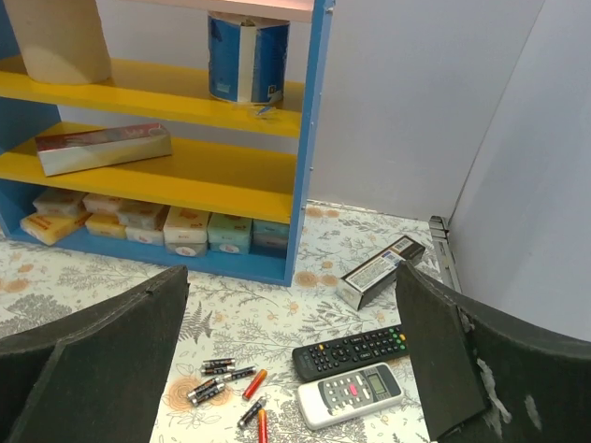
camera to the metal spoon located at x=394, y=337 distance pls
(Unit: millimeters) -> No metal spoon visible.
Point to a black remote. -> x=352, y=350
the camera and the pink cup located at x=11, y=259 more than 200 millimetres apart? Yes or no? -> Not in view.
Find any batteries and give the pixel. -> x=240, y=374
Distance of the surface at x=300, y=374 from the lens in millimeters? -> 465
